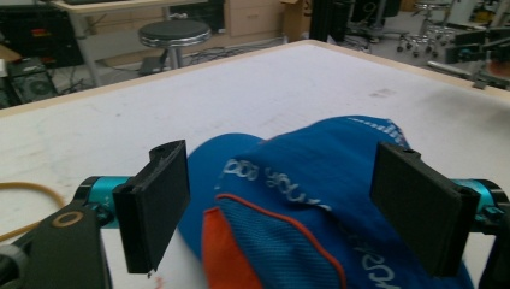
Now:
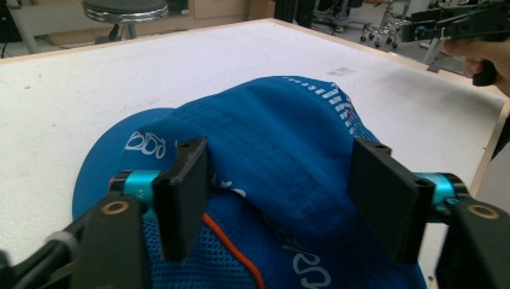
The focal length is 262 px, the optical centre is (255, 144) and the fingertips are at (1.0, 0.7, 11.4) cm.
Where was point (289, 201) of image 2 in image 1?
[362, 215]
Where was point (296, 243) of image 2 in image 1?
[366, 246]
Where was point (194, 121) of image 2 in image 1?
[285, 154]
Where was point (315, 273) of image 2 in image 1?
[381, 270]
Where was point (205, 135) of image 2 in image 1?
[295, 165]
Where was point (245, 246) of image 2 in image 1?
[329, 247]
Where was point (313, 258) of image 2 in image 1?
[378, 258]
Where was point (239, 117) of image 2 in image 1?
[321, 153]
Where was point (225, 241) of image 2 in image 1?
[315, 243]
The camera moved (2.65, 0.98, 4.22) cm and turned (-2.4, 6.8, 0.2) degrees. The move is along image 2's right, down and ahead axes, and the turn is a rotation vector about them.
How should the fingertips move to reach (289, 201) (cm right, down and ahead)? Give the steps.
Match in image 1: (362, 215)
Lens distortion: small
Corrected for the turn = (362, 215) rotated by (2.4, -6.8, -0.2) degrees = (327, 200)
Shift in x = 327 - 289 = 38 px
Pixels from centre = 327 - 255 = 72 px
Depth = (focal length * move right - pixels from centre * move ahead) / shift = (262 * 2.65 - 72 * 4.22) / 38 = (694.3 - 303.84) / 38 = 390.46 / 38 = 10.3 cm
Right of the camera = (x - centre x) * depth / focal length = (289 - 255) * 10.3 / 262 = 1.3 cm
Down from the camera = (y - centre y) * depth / focal length = (201 - 144) * 10.3 / 262 = 2.2 cm
Offset = (right, down, depth) - fingertips = (1.3, 2.2, 10.3) - (1.0, 0.7, 11.4) = (0.3, 1.5, -1.1) cm
Between the fingers? maybe
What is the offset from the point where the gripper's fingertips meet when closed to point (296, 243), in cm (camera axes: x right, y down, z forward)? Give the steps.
Match in image 1: (366, 246)
Lens distortion: small
Corrected for the turn = (366, 246) rotated by (2.4, -6.8, -0.2) degrees = (330, 229)
Shift in x = 330 - 296 = 34 px
Pixels from centre = 330 - 255 = 75 px
Depth = (focal length * move right - pixels from centre * move ahead) / shift = (262 * 2.65 - 75 * 4.22) / 34 = (694.3 - 316.5) / 34 = 377.8 / 34 = 11.1 cm
Right of the camera = (x - centre x) * depth / focal length = (296 - 255) * 11.1 / 262 = 1.7 cm
Down from the camera = (y - centre y) * depth / focal length = (243 - 144) * 11.1 / 262 = 4.2 cm
Offset = (right, down, depth) - fingertips = (1.7, 4.2, 11.1) - (1.0, 0.7, 11.4) = (0.7, 3.5, -0.3) cm
Between the fingers? no
